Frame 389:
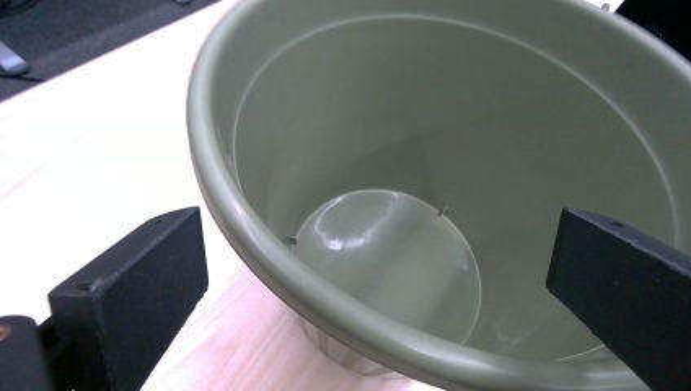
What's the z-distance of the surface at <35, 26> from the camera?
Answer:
Roughly 151 cm from the viewpoint.
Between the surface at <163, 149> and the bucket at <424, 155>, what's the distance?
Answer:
That's roughly 26 cm.
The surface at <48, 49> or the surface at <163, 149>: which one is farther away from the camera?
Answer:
The surface at <48, 49> is farther.
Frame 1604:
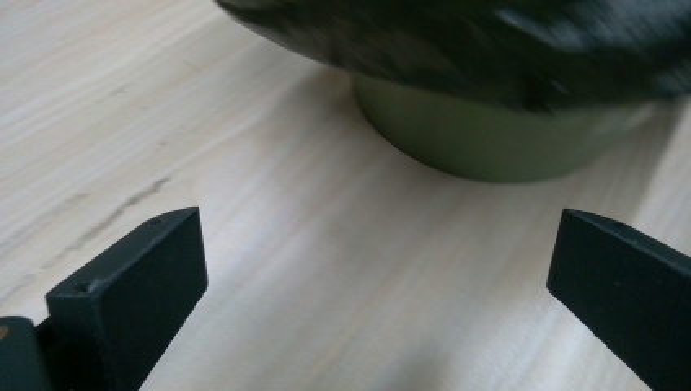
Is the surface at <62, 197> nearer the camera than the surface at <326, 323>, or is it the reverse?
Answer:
The surface at <326, 323> is closest.
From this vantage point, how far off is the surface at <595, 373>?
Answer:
The depth is 14 cm.
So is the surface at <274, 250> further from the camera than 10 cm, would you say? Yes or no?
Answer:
yes
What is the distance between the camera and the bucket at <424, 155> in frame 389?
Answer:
Close to 24 cm.
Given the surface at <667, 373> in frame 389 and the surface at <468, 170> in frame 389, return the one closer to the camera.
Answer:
Going with the surface at <667, 373> in frame 389.
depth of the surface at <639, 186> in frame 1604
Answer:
Roughly 18 cm from the viewpoint.
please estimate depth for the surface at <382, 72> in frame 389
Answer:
About 21 cm.
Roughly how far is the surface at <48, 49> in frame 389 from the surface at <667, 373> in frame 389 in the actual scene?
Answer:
That's roughly 198 cm.
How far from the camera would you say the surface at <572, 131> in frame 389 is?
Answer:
About 19 cm from the camera.
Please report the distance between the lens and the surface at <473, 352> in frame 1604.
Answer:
It's 14 cm away.
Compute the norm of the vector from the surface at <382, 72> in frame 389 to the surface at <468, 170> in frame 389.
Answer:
Close to 8 cm.
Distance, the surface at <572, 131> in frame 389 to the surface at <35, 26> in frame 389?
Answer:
roughly 209 cm
